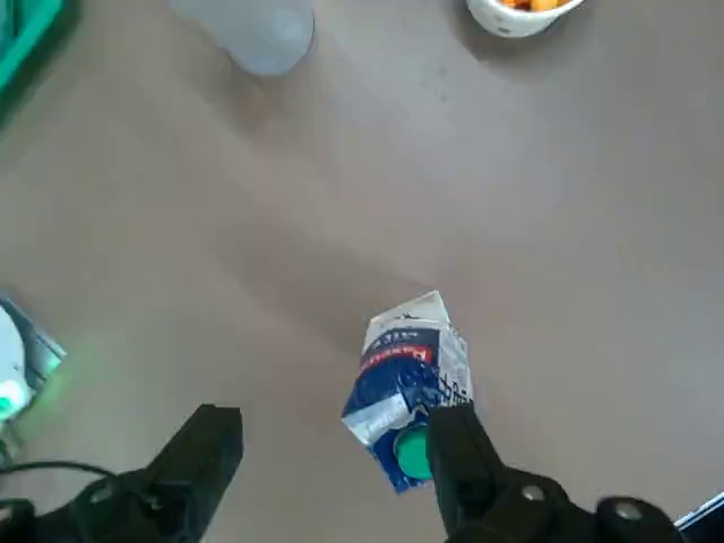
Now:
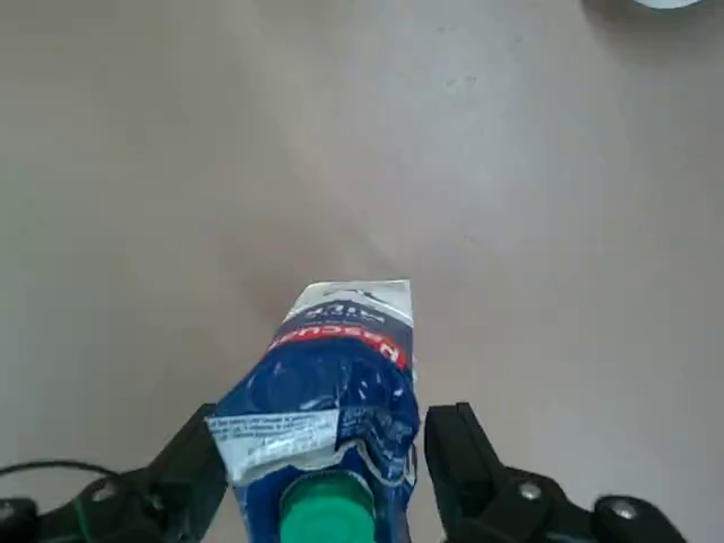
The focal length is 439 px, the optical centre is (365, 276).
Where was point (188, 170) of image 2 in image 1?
[263, 277]
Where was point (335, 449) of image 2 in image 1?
[410, 413]
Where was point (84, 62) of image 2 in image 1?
[176, 237]
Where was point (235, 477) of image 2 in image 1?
[365, 442]
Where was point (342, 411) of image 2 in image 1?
[403, 393]
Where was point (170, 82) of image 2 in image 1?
[230, 226]
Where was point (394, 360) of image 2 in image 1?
[423, 358]
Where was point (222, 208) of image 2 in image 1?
[294, 292]
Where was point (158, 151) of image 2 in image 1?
[240, 272]
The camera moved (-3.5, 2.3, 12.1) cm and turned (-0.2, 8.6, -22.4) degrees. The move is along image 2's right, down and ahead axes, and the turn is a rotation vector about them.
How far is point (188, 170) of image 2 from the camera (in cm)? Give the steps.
Same point in image 1: (263, 277)
Lens distortion: small
Corrected for the turn = (263, 277) rotated by (0.2, -8.6, 22.4) degrees = (200, 222)
Disparity in y = 222 - 170 = 52 px
Pixels from centre = 222 - 276 = -54 px
Depth = (focal length * move down - pixels from centre * move ahead) / disparity = (439 * 2.3 - (-54) * 12.1) / 52 = (1009.7 - (-653.4)) / 52 = 1663.1 / 52 = 32.0 cm
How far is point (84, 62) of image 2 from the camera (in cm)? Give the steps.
Same point in image 1: (176, 237)
Lens distortion: small
Corrected for the turn = (176, 237) rotated by (0.2, -8.6, 22.4) degrees = (126, 145)
Disparity in y = 145 - 62 = 83 px
Pixels from centre = 145 - 276 = -131 px
Depth = (focal length * move down - pixels from centre * move ahead) / disparity = (439 * 2.3 - (-131) * 12.1) / 83 = (1009.7 - (-1585.1)) / 83 = 2594.8 / 83 = 31.3 cm
